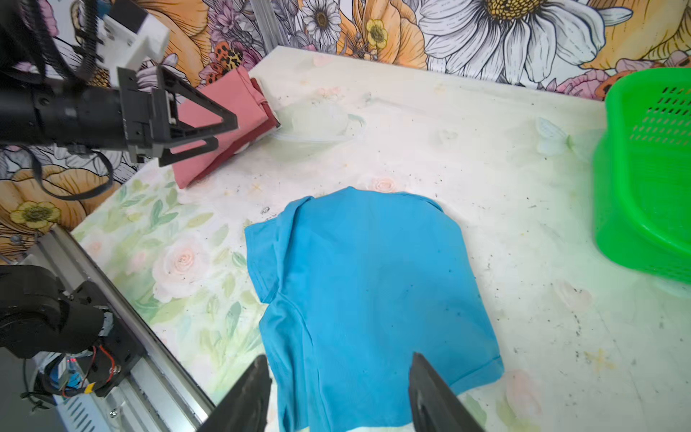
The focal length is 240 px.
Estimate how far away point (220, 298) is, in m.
0.375
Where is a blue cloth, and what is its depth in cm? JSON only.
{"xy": [361, 273], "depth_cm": 31.4}
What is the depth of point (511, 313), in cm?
29.6
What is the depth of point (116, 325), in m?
0.373
